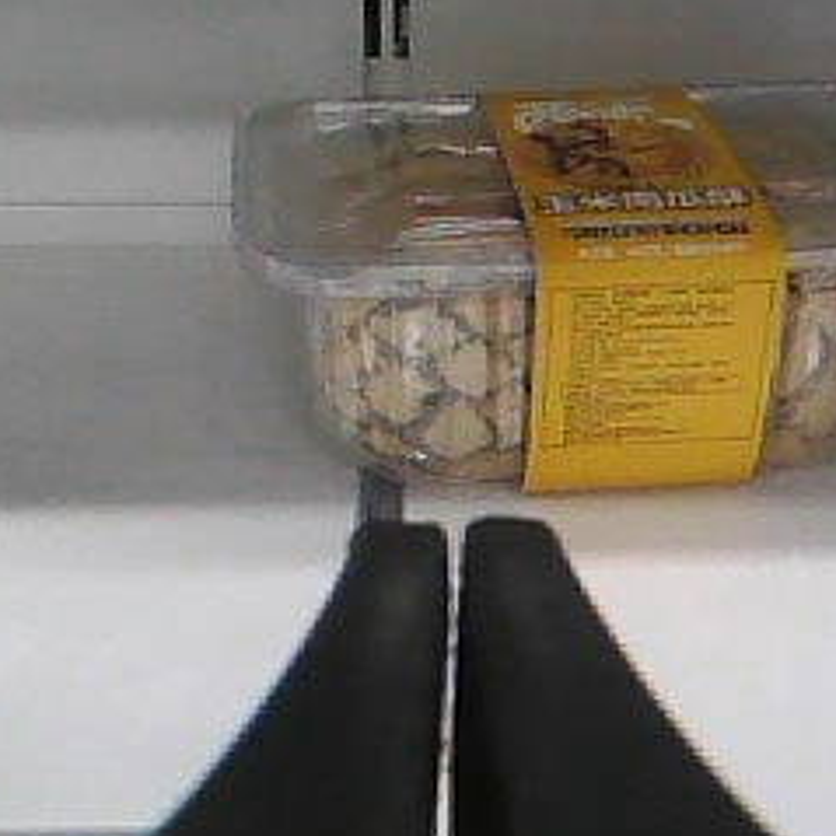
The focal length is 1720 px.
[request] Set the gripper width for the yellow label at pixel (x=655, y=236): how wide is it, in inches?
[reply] roughly 2.9in
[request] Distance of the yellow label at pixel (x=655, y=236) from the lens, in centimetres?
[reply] roughly 49.9cm
